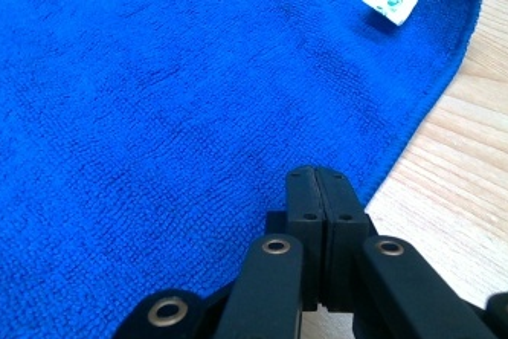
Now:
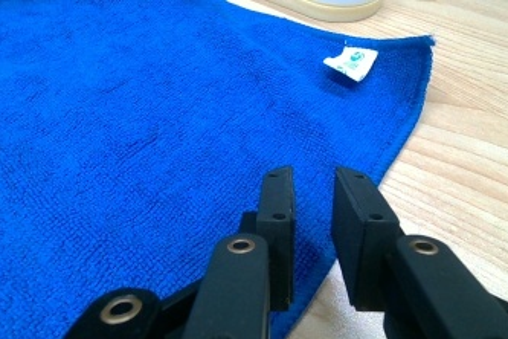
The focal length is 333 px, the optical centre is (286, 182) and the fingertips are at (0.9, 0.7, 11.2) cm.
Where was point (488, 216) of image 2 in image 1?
out of view
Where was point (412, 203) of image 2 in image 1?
[448, 189]
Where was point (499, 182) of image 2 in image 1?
out of view
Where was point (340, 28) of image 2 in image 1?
out of view
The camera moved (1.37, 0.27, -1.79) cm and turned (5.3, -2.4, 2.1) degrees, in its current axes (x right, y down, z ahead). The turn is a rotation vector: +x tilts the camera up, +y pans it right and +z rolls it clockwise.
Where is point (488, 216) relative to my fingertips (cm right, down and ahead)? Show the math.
Same point in image 1: out of view, so can't triangulate
Depth by eye ≈ 13.7 cm
Right of the camera = (x − centre x) × depth / focal length = (488 − 286) × 13.7 / 333 = 8.3 cm
Down from the camera = (y − centre y) × depth / focal length = (216 − 182) × 13.7 / 333 = 1.4 cm
Offset = (right, down, depth) − fingertips = (8.3, 1.4, 13.7) − (0.9, 0.7, 11.2) = (7.4, 0.7, 2.5) cm
Between the fingers? no
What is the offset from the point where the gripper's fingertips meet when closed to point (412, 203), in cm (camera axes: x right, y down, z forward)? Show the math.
Same point in image 1: (448, 189)
Lens distortion: small
Without the rotation = (448, 189) rotated by (-5.3, 2.4, -2.1) degrees = (467, 214)
Shift in x = 467 − 412 = 55 px
Pixels from centre = 467 − 286 = 181 px
Depth = (focal length × move right − pixels from centre × move ahead) / shift = (333 × 1.37 − 181 × (-1.79)) / 55 = (456.21 − (-323.99)) / 55 = 780.2 / 55 = 14.2 cm
Right of the camera = (x − centre x) × depth / focal length = (412 − 286) × 14.2 / 333 = 5.4 cm
Down from the camera = (y − centre y) × depth / focal length = (203 − 182) × 14.2 / 333 = 0.9 cm
Offset = (right, down, depth) − fingertips = (5.4, 0.9, 14.2) − (0.9, 0.7, 11.2) = (4.5, 0.2, 3.0) cm
Between the fingers? no
